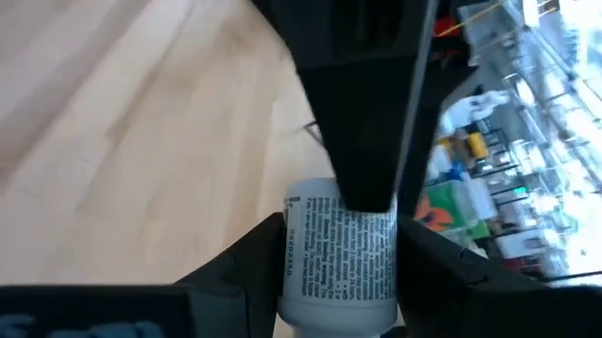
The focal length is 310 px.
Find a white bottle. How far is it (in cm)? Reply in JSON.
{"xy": [337, 301], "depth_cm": 7.6}
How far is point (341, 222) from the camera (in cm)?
8.2
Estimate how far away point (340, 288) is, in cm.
7.7
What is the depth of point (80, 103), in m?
0.265
